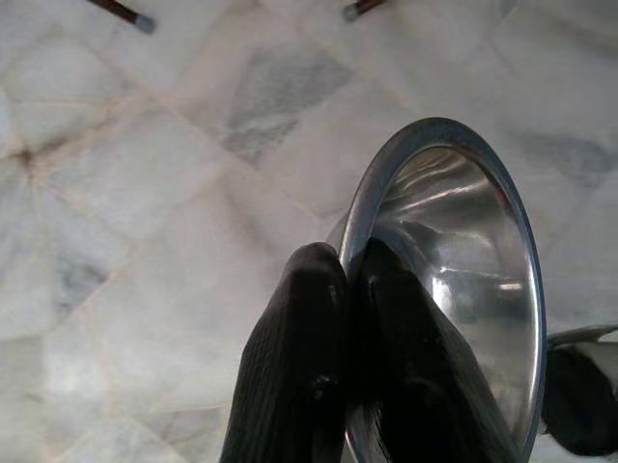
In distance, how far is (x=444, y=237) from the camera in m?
0.163

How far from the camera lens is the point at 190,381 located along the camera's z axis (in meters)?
0.690

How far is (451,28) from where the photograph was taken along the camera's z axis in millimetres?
800

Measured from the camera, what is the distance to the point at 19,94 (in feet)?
2.499

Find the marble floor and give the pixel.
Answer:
(125, 192)

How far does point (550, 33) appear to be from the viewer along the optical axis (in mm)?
806

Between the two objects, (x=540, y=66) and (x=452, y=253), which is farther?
(x=540, y=66)

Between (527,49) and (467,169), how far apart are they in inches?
33.20

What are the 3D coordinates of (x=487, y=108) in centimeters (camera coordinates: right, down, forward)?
(35.9, -25.3, 79.4)

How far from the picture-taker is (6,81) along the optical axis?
766mm

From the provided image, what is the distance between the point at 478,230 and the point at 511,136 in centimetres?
74.0

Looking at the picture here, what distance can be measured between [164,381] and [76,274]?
25.0cm

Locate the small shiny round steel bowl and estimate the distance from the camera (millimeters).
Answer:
(453, 289), 170 millimeters

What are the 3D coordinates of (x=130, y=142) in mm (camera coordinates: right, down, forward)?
(-342, -168, 730)

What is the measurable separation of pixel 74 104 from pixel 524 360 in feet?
2.840

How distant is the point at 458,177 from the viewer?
0.148 meters

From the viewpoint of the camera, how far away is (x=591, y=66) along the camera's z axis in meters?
0.803

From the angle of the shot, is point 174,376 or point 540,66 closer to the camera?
point 174,376

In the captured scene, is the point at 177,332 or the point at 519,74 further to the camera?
the point at 519,74
